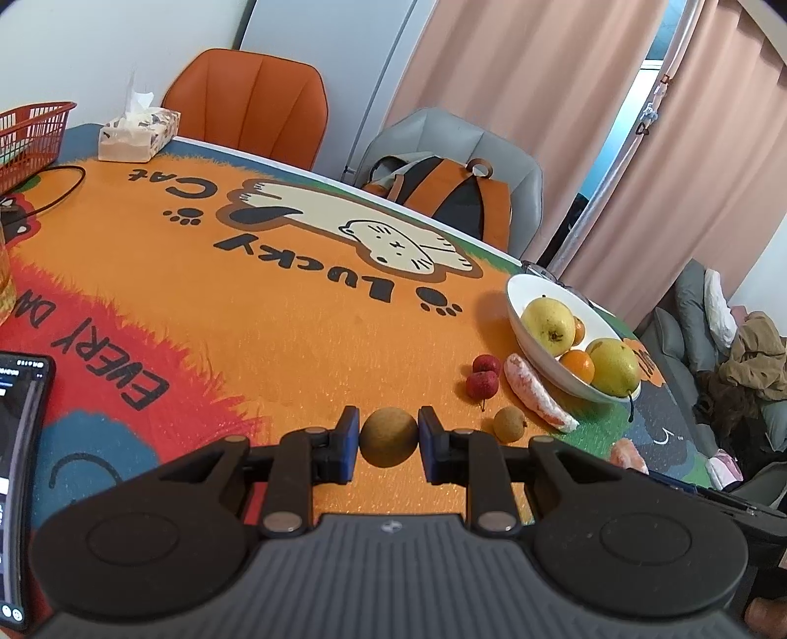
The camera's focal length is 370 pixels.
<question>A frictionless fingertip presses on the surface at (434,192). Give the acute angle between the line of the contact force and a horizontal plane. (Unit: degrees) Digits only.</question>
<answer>55</answer>
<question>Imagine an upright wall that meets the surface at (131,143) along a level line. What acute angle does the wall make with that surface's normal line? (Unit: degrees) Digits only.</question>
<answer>85</answer>
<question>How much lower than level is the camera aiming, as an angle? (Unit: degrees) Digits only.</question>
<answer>35</answer>
